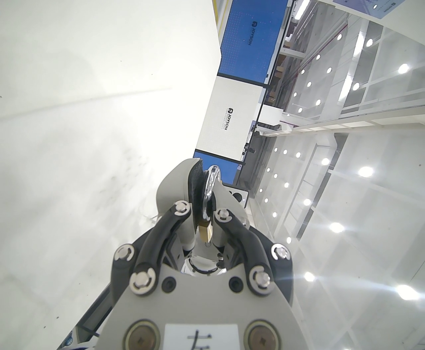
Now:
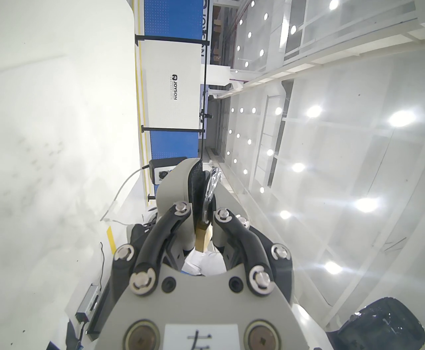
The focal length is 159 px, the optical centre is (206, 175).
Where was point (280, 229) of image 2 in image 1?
[300, 292]
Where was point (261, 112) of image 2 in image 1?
[306, 159]
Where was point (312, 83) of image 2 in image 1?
[368, 141]
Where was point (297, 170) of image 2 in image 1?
[335, 230]
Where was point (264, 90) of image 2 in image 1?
[314, 138]
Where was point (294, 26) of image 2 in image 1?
[357, 83]
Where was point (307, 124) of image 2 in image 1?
[355, 183]
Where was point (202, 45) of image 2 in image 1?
[262, 87]
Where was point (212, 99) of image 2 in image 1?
[258, 136]
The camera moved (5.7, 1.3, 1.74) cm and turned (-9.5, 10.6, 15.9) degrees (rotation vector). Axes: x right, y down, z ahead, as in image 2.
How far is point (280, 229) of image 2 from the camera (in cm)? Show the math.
In image 1: (300, 292)
Lens distortion: too large to triangulate
Depth by eye ≈ 920.7 cm
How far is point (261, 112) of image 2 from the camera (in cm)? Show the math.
In image 1: (306, 159)
Lens distortion: small
With the camera's turn undone = (306, 159) rotated by (9.5, -10.6, -15.9) degrees = (261, 113)
Parallax in y = 113 - 112 = 1 px, too small to triangulate
Depth by eye ≈ 1038.1 cm
